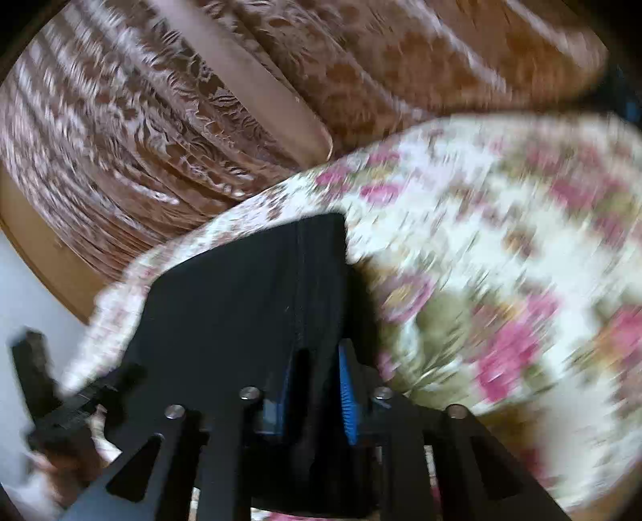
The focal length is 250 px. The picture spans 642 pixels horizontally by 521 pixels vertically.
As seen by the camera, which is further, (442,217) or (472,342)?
(442,217)

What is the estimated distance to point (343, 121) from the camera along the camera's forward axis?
444 mm

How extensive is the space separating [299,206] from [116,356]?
53.3 cm

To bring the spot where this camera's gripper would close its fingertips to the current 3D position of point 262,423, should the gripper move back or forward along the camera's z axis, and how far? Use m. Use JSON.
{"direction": "back", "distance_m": 0.059}

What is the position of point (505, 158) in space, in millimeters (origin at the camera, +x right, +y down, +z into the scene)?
(257, -164, 230)

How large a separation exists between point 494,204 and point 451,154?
147 millimetres

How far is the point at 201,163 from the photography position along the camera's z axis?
0.518 metres

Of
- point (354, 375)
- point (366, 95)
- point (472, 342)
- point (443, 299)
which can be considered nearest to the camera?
point (354, 375)

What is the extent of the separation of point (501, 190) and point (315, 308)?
0.815 ft

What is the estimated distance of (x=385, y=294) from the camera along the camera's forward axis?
20.1cm

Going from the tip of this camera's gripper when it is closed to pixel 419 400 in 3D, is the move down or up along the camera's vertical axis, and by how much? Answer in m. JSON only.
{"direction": "down", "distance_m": 0.037}

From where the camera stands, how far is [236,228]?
463mm

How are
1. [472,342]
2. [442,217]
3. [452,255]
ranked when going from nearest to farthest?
[472,342]
[452,255]
[442,217]

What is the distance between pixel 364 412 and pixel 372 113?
0.532m

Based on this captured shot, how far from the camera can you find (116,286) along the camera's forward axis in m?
0.833

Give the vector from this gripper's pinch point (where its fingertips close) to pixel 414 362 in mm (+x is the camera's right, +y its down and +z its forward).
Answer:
(64, 18, 18)

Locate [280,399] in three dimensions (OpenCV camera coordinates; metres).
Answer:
(-0.013, 0.043, 0.080)

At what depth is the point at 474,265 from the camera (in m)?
0.173

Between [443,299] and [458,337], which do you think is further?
[443,299]

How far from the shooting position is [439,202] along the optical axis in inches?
9.69

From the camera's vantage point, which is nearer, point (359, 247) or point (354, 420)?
point (354, 420)

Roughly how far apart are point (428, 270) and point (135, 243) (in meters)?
0.906

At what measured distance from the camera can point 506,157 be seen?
9.04 inches

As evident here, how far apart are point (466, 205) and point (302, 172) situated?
1.205 ft

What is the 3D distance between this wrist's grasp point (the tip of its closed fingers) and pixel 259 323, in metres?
0.047

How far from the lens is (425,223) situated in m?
0.235

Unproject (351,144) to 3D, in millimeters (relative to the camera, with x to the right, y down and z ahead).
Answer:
(80, -307, 497)
